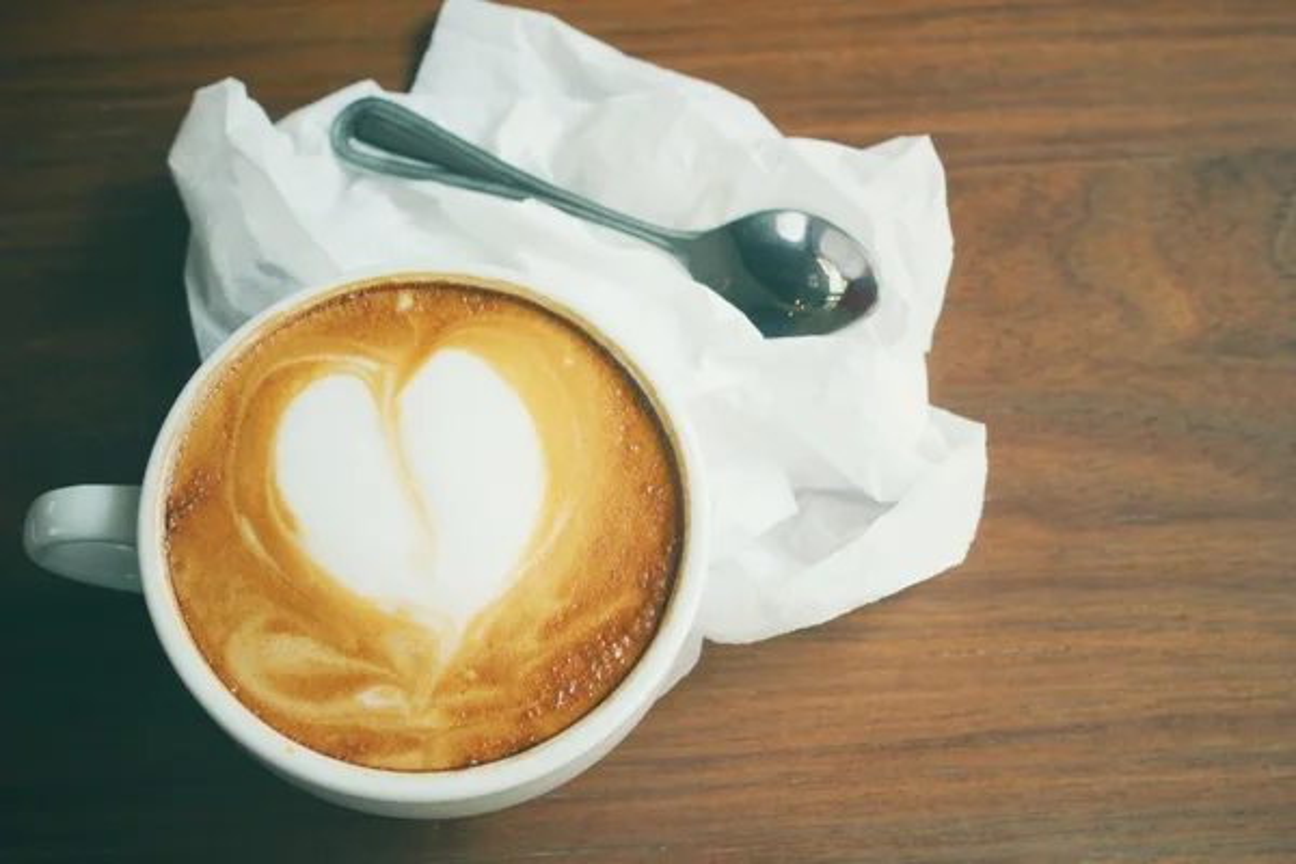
**how long is the thing, the metal spoon at (718, 258)
a. 28 mm
b. 128 mm
c. 13 mm
d. 60 mm**
b

**Please identify which of the cup handle at (87, 534) and the spoon handle at (463, 167) is nearest the camera.
a. the spoon handle
b. the cup handle**
b

**Longest visible extent of the spoon handle at (463, 167)?
a. 84 mm
b. 47 mm**
a

**Give me the width of the cup handle at (87, 534), please.
a. 12 mm
b. 23 mm**
b

